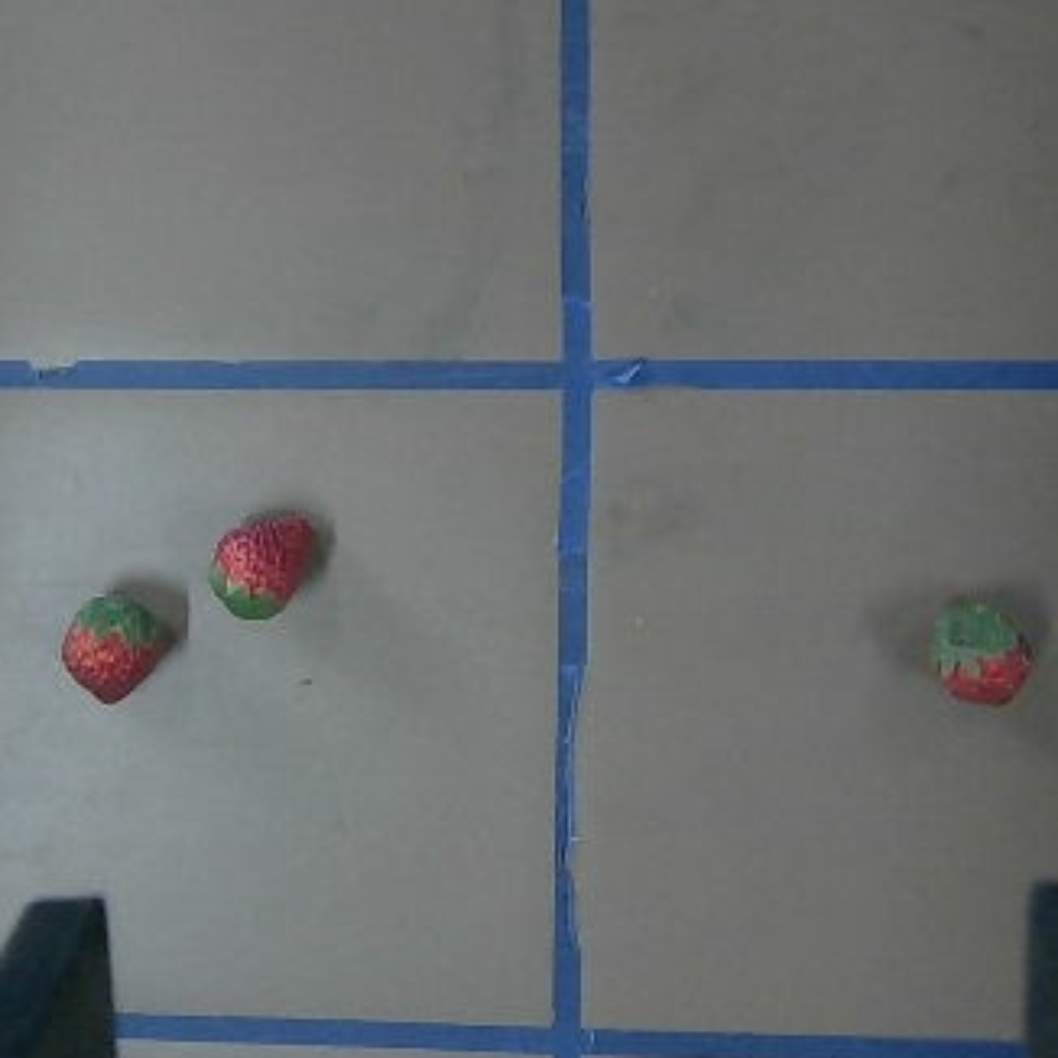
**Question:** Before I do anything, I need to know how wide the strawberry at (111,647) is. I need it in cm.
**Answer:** 3.2 cm.

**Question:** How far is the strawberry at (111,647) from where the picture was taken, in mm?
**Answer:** 503 mm.

